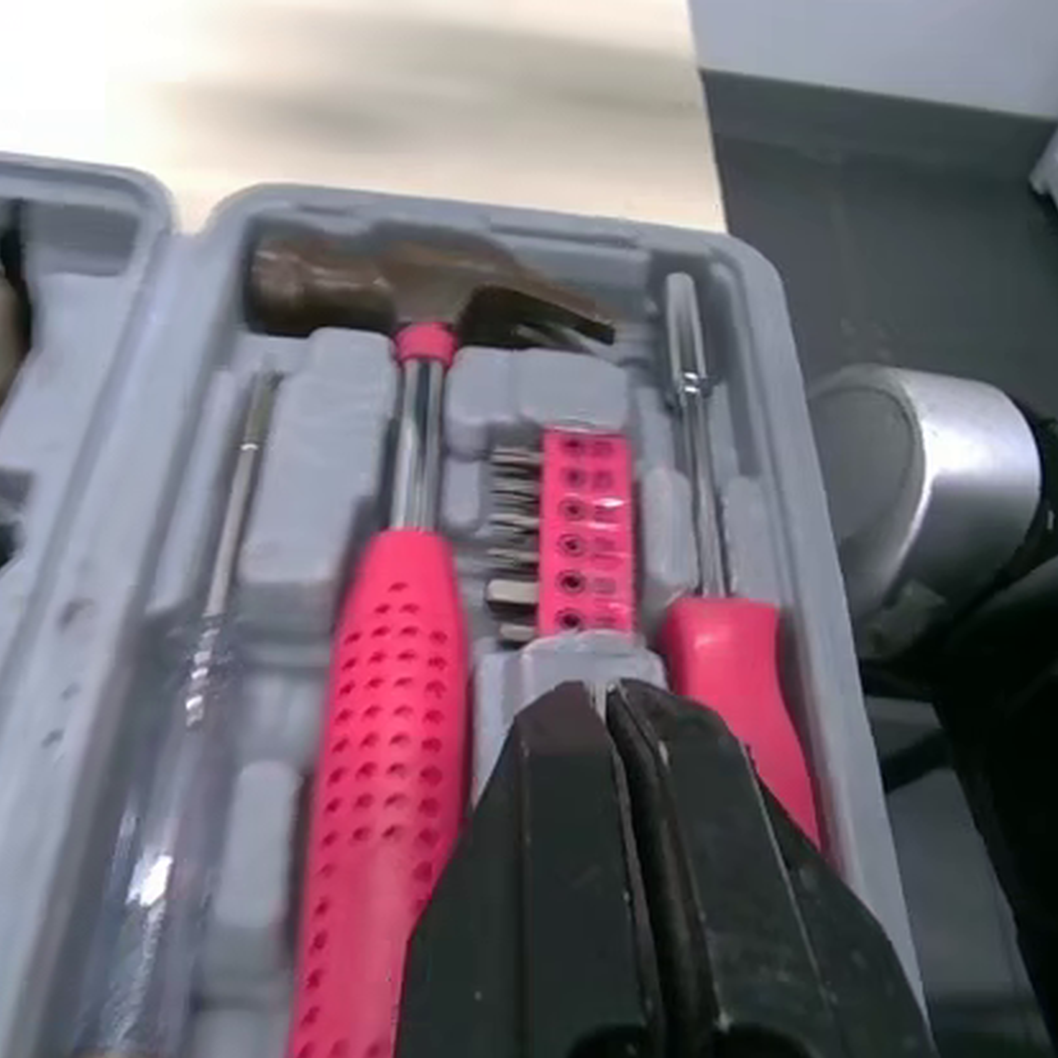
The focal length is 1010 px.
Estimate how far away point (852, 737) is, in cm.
15.6
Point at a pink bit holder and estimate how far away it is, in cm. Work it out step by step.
Location: (583, 520)
Edges: (540, 532), (632, 532)
Size in pixels = 632 - 540 = 92 px
True size ~ 1.6 cm
Distance from the camera = focal length * true size / size in pixels = 1010 * 1.6 / 92 = 17.6 cm
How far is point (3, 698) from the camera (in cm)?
13.7
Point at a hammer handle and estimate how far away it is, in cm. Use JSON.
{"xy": [364, 765], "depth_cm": 14.2}
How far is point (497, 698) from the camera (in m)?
0.153
